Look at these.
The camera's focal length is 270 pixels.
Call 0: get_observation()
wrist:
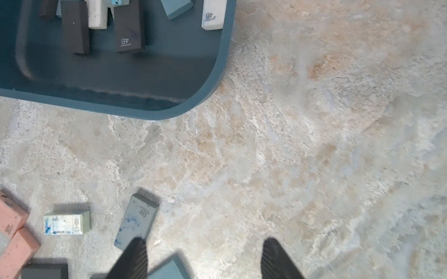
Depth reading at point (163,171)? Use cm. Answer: approximately 24.0cm
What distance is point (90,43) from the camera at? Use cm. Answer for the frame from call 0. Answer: approximately 24.4cm
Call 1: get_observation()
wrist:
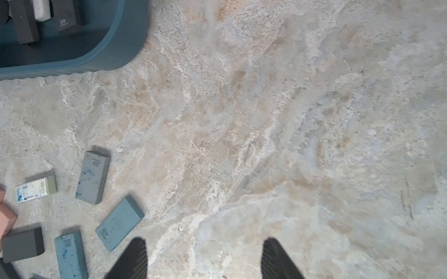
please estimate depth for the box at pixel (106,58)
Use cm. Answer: approximately 21.2cm
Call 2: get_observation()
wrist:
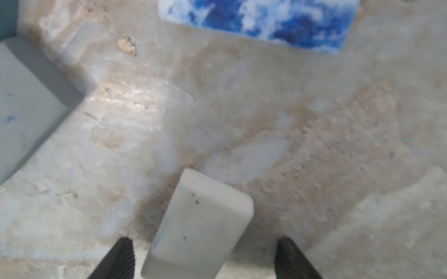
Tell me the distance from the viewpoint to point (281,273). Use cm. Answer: approximately 9.6cm
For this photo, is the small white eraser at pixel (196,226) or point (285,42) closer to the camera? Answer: point (285,42)
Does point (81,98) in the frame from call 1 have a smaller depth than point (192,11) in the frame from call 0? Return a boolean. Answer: false
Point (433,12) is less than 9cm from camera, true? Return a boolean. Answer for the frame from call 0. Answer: false
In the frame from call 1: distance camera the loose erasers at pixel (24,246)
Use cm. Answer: approximately 27.5cm
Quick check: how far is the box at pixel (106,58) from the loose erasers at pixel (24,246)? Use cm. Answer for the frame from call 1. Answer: approximately 20.6cm
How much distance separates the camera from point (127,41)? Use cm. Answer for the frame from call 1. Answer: approximately 21.7cm
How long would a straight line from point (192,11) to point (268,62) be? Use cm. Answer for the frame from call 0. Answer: approximately 8.0cm
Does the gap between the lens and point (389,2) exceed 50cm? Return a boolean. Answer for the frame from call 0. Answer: false
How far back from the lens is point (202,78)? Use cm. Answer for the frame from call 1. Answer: approximately 24.5cm
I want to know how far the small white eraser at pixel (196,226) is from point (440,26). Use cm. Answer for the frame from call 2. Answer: approximately 8.4cm
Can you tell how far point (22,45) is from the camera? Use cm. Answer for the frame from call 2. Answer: approximately 7.2cm
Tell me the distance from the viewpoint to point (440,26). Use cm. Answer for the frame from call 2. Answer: approximately 6.6cm
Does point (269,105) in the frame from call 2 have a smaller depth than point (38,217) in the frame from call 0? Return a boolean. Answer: true
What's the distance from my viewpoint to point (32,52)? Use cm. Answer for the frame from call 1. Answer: approximately 28.0cm
